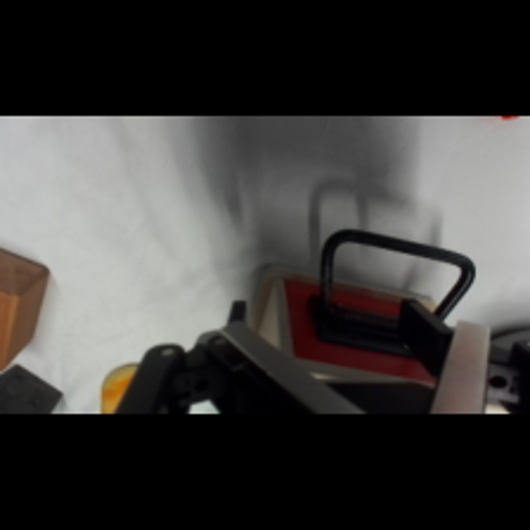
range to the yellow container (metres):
0.275
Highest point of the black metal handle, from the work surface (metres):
0.057
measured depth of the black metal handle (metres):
0.194
